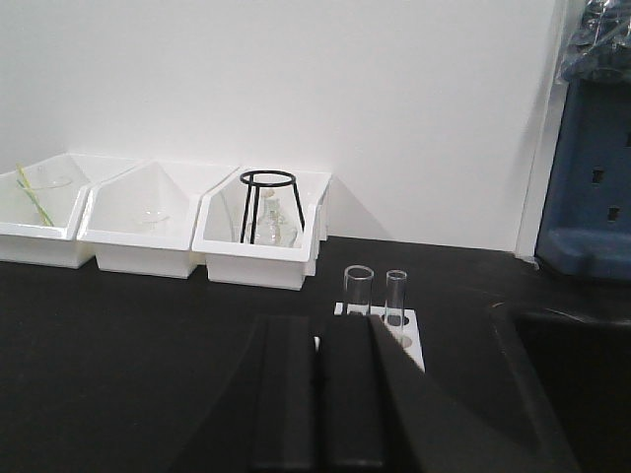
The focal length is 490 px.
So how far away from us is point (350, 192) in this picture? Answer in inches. 32.2 in, roughly.
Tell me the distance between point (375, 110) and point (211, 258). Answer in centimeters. Around 34.4 cm.
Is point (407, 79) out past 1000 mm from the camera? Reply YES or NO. NO
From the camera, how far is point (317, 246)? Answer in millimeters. About 712 mm.
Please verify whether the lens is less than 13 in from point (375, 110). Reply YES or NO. NO
